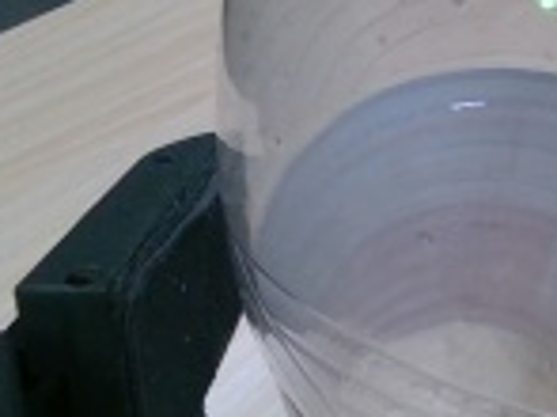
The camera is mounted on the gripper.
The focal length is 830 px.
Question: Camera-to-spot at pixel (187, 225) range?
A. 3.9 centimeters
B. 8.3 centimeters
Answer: B.

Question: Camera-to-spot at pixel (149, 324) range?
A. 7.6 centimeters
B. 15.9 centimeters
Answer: A.

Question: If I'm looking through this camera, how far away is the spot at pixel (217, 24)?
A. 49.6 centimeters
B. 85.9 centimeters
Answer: A.

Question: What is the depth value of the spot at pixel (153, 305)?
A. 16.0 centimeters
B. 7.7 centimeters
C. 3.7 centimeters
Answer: B.

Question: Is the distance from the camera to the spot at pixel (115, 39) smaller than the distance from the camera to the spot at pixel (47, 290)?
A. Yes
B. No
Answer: B.

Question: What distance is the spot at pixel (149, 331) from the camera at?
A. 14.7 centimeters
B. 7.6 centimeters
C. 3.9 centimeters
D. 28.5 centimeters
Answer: B.

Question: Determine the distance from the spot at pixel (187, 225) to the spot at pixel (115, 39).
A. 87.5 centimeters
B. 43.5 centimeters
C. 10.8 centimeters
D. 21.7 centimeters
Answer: B.

